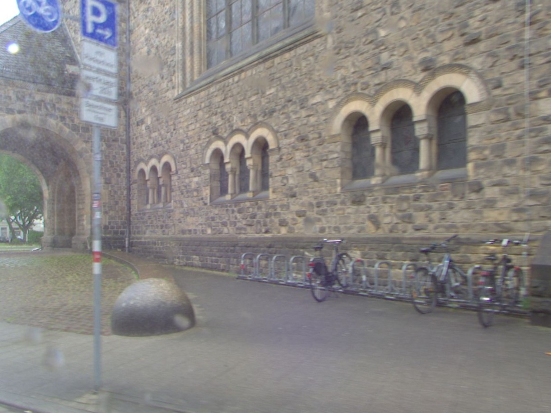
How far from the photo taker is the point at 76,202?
22.0m

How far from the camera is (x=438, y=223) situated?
920 centimetres

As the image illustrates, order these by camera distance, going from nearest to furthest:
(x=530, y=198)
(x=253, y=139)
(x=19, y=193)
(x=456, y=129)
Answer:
1. (x=530, y=198)
2. (x=456, y=129)
3. (x=253, y=139)
4. (x=19, y=193)

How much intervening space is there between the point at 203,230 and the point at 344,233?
572 cm

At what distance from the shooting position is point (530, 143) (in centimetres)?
812

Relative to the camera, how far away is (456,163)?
944 cm

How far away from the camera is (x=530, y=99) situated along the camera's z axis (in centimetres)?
815

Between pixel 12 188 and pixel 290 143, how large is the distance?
61.4 m

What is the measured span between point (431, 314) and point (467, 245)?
5.26ft

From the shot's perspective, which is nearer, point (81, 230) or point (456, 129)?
point (456, 129)

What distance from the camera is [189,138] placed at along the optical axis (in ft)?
51.9

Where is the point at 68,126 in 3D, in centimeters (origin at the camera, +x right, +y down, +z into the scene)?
(-814, -305, 1773)

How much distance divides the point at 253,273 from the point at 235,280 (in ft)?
2.43

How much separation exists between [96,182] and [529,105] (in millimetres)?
15255

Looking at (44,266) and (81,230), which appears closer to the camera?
(44,266)

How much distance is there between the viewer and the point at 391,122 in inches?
412

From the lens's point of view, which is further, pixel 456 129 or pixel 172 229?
pixel 172 229

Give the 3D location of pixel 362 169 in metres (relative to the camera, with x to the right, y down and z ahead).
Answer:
(1.93, -0.80, 10.98)

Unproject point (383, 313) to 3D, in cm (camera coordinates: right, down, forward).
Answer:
(171, 166, 772)

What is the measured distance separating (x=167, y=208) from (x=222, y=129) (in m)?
4.18

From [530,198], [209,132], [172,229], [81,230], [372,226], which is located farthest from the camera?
[81,230]

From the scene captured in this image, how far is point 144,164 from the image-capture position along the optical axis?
1844 centimetres

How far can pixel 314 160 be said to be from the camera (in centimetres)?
1158
